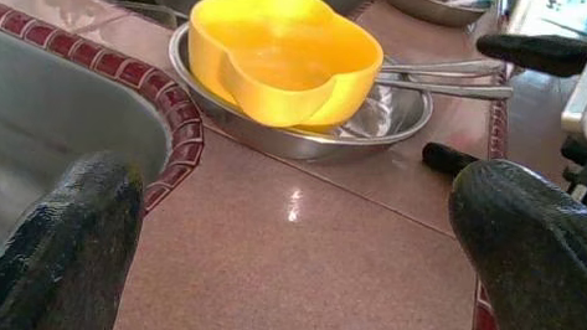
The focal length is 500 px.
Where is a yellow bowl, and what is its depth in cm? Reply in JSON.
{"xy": [272, 51], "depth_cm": 32.5}
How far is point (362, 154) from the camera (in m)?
0.28
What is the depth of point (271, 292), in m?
0.20
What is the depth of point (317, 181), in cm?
27.0
